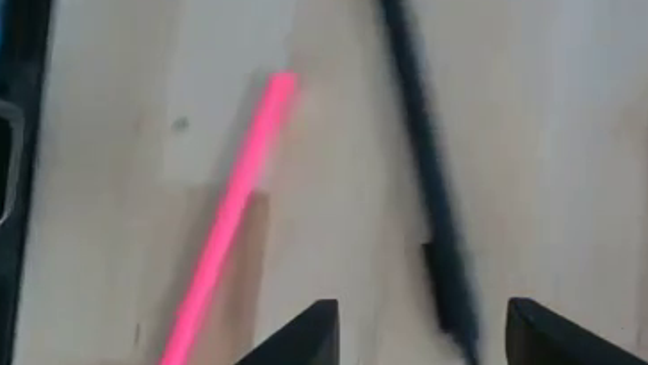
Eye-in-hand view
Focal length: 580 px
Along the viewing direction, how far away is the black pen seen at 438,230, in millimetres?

181

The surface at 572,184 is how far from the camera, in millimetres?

175

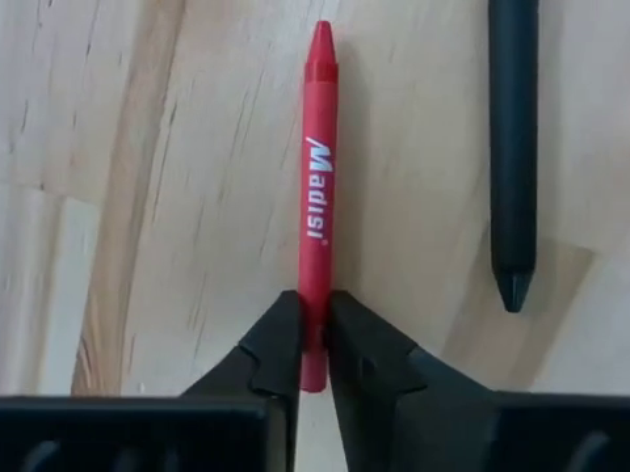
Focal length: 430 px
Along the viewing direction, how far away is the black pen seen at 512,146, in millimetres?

89

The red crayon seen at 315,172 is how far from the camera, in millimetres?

85

